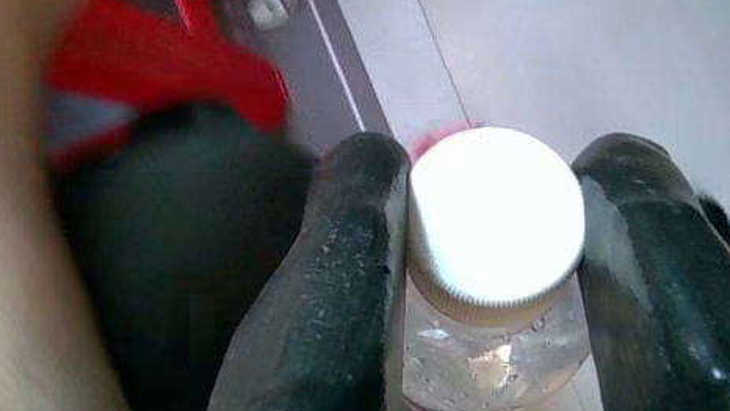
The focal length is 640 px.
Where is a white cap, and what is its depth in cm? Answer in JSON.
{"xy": [497, 223], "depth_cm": 8.9}
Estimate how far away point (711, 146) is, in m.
0.626
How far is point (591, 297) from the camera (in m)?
0.087
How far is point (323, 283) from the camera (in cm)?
6.2
